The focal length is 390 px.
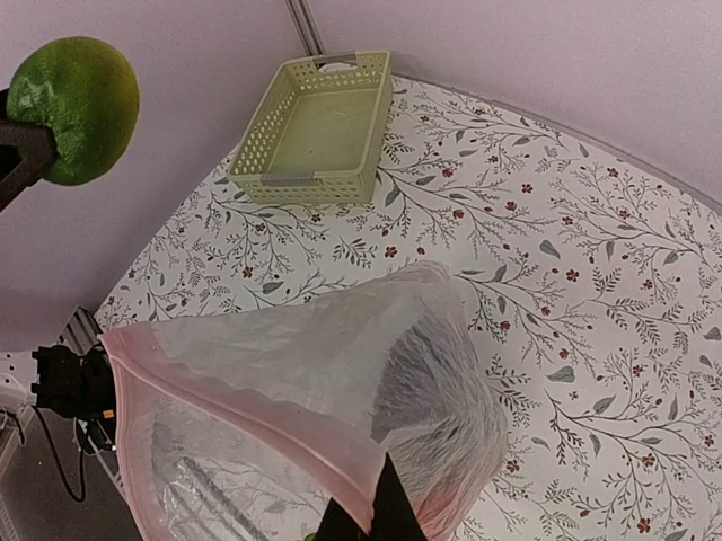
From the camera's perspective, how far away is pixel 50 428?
49.2cm

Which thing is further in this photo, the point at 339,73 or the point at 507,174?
the point at 339,73

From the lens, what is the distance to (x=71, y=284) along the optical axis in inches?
22.36

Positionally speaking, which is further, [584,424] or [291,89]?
[291,89]

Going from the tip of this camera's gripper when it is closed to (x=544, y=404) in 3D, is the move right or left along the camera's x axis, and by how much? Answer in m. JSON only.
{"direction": "right", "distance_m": 0.197}

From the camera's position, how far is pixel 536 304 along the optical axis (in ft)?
1.388

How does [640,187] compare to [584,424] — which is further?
[640,187]

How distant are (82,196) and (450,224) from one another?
59.2 cm

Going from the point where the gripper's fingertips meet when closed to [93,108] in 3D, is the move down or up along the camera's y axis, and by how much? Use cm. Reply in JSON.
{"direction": "up", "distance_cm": 12.3}

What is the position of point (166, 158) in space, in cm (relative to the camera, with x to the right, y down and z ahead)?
(-36.4, -20.5, 63.0)

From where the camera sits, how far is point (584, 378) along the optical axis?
1.215 ft

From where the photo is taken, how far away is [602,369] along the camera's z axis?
14.51 inches

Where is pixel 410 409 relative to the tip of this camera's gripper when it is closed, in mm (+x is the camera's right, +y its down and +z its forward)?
(25, 25, 106)

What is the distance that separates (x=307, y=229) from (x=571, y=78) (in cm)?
46.0

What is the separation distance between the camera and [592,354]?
14.93 inches

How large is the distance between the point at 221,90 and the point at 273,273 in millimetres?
400

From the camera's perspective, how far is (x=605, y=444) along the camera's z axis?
33.1 centimetres

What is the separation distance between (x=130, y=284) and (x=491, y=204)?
0.600 metres

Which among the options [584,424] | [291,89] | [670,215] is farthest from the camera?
[291,89]

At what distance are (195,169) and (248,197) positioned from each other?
184mm

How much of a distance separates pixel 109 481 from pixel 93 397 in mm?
139

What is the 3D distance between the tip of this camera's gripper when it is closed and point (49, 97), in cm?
19.0

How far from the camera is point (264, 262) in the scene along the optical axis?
541mm

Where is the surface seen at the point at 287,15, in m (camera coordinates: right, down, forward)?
(-0.157, -0.528, 0.670)

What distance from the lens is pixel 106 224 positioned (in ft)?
1.919

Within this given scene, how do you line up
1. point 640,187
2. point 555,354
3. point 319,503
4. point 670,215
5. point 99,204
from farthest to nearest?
point 99,204 > point 640,187 > point 670,215 > point 555,354 > point 319,503

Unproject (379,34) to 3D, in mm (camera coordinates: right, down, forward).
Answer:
(32, -442, 633)
